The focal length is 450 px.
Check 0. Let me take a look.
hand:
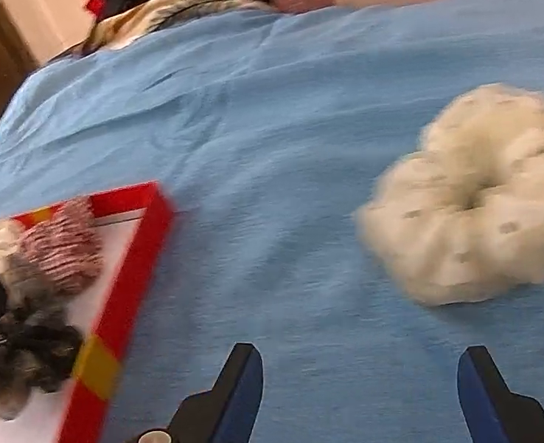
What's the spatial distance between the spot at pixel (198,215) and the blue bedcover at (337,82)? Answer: 158 millimeters
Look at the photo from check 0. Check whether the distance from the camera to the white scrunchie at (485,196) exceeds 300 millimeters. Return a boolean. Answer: false
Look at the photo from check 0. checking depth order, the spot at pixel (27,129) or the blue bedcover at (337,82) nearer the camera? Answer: the blue bedcover at (337,82)
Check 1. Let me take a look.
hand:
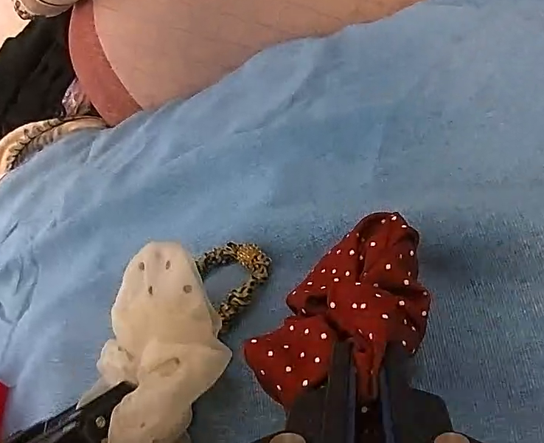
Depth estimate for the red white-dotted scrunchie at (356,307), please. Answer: 118 millimeters
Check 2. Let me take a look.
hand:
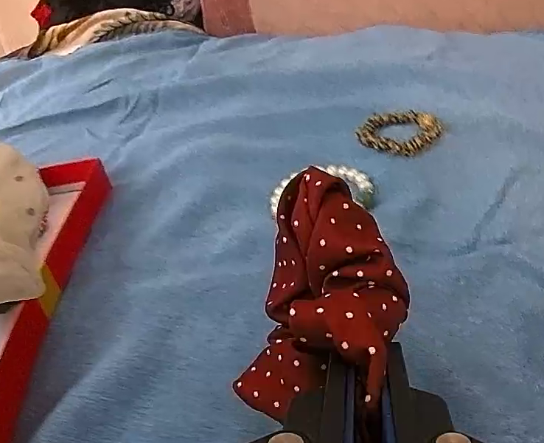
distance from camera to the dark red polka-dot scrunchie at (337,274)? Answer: 121 millimeters
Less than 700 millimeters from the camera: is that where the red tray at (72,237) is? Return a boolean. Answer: true
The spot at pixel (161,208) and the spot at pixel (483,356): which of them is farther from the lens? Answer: the spot at pixel (161,208)
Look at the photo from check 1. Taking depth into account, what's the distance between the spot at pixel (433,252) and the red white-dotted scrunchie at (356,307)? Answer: 94 millimeters
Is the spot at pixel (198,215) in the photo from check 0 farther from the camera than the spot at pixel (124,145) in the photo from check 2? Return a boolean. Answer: false
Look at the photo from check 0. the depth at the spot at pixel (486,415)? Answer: 82 millimeters
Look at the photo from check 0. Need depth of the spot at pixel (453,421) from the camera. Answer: 156 millimeters
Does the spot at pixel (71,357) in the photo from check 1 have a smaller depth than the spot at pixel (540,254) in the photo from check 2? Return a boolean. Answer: false
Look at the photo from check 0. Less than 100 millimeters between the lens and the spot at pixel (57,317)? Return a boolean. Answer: false
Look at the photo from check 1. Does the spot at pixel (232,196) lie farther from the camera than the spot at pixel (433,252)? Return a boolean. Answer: true
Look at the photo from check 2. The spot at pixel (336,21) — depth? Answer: 598 millimeters
